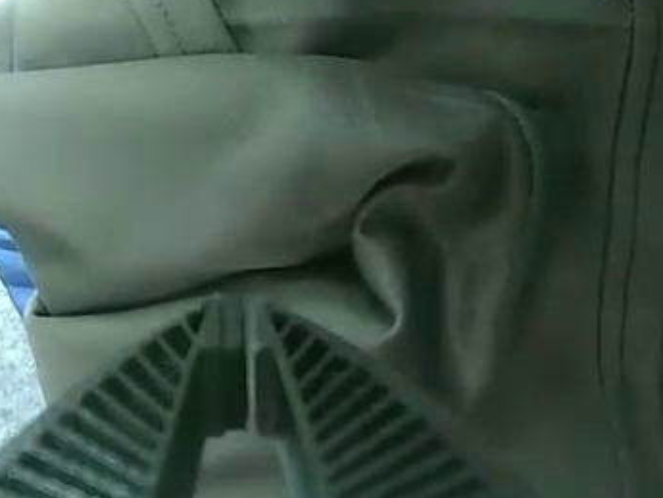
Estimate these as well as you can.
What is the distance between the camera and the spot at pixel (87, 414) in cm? 10.3 cm
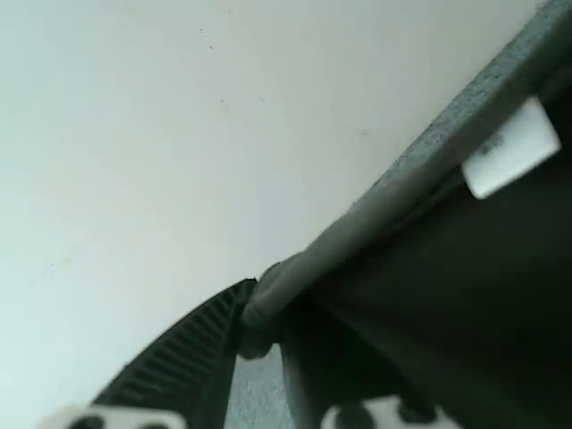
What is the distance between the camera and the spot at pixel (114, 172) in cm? 33.2 cm
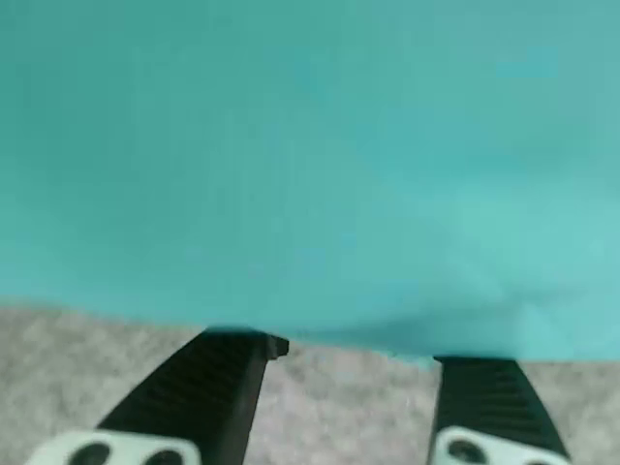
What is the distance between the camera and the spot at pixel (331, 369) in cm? 14.8 cm
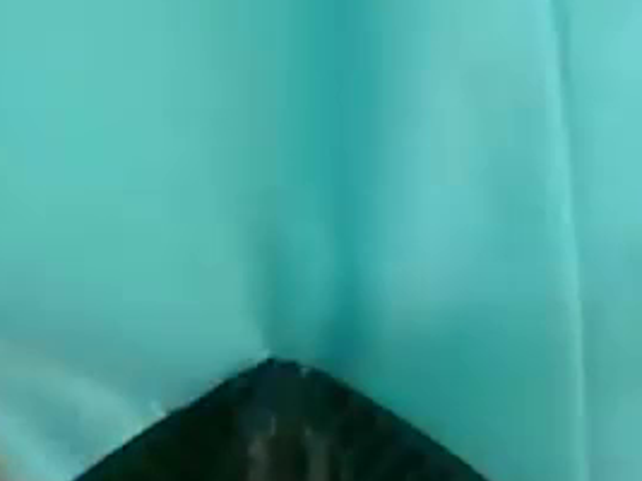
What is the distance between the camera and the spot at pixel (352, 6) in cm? 9.4 cm
